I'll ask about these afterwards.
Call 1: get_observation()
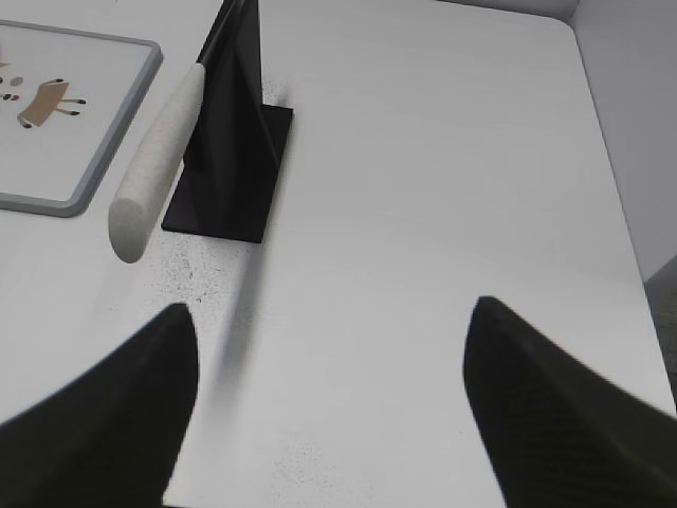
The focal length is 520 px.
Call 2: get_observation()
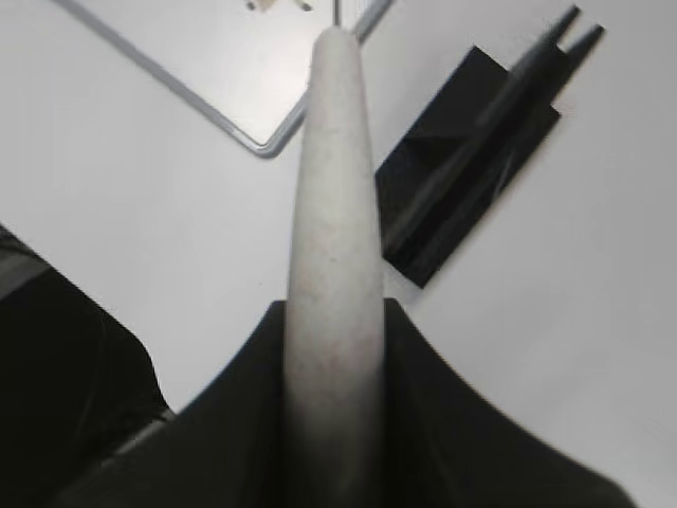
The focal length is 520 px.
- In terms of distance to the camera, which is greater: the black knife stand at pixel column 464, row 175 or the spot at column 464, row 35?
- That's the spot at column 464, row 35.
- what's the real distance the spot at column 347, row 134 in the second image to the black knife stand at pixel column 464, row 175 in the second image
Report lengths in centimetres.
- Just about 14.7 cm.
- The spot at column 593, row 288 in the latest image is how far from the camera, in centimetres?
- The spot at column 593, row 288 in the latest image sits about 37.2 cm away.
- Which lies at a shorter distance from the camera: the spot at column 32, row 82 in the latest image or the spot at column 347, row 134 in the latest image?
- The spot at column 347, row 134 in the latest image is in front.
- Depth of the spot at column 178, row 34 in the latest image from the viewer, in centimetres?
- Approximately 36.9 cm.
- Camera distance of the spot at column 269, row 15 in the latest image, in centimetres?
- About 36.6 cm.
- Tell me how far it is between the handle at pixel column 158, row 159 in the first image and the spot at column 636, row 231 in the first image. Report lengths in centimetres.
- roughly 38.9 cm
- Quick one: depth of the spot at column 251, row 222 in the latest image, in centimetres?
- Looks like 37.7 cm.
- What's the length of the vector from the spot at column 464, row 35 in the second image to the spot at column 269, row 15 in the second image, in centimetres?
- Somewhere around 13.8 cm.
